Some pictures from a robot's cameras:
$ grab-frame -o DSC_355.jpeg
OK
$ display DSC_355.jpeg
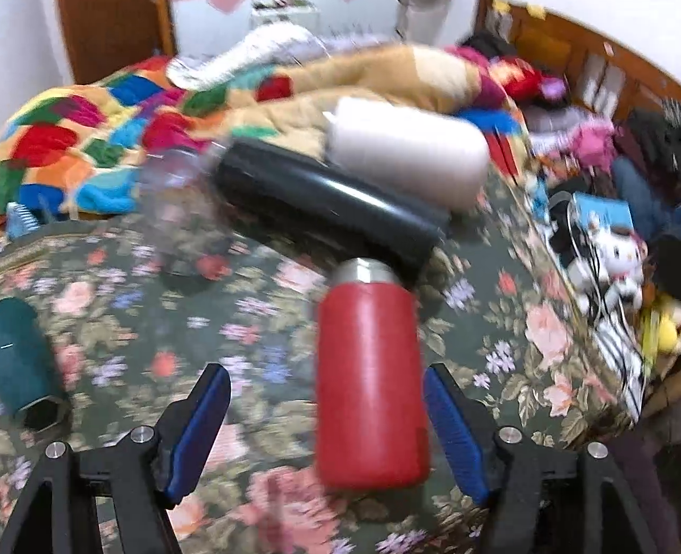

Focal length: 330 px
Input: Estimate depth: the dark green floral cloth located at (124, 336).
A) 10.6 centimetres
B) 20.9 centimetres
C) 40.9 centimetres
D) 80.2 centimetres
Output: B
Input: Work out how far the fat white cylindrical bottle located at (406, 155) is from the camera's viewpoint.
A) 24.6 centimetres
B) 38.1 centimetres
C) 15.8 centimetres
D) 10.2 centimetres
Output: A
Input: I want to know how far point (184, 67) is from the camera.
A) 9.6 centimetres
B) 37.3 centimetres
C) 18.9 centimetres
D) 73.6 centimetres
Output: D
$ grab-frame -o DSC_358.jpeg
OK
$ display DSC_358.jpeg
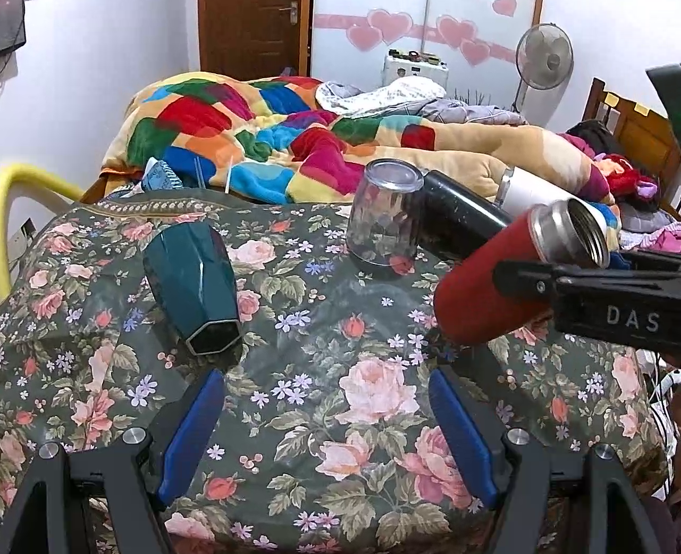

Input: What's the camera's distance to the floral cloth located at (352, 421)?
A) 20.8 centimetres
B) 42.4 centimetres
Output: A
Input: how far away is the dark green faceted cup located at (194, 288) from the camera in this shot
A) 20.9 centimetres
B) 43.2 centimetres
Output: A
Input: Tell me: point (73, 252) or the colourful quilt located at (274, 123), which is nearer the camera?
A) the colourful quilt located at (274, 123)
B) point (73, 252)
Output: B
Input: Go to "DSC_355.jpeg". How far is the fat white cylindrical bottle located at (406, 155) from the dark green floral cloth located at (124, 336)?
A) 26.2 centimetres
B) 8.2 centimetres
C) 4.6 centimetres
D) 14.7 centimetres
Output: A
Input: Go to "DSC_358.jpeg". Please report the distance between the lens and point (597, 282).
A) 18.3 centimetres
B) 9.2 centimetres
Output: B
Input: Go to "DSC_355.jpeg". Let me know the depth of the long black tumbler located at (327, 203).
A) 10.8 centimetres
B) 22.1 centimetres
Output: B
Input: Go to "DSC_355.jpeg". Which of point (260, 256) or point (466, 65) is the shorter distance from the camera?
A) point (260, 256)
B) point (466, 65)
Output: A
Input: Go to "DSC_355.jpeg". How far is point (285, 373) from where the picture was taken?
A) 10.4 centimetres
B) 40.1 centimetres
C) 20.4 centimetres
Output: C
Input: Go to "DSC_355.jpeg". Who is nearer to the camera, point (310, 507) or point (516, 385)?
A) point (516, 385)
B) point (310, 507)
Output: B
